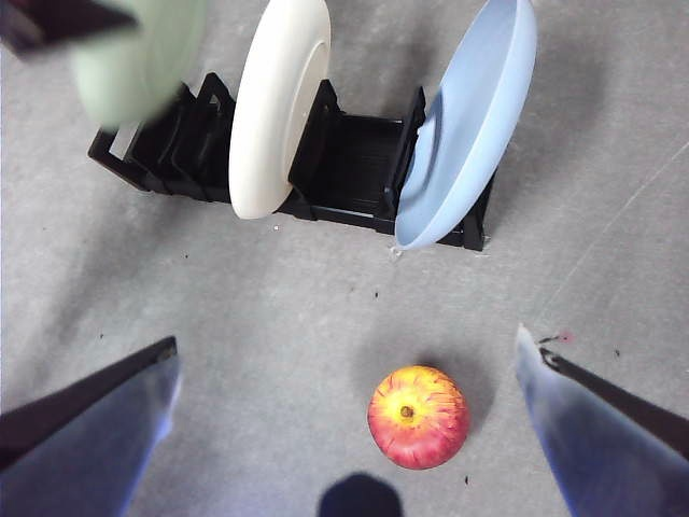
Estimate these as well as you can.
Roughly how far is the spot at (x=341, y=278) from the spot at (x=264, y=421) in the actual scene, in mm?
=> about 370mm
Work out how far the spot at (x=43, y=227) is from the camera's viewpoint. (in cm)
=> about 59.1cm
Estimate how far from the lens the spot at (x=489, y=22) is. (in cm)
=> about 36.8cm
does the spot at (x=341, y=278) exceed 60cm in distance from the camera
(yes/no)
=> no
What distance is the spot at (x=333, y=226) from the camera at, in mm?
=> about 477mm
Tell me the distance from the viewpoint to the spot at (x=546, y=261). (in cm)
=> about 40.4cm
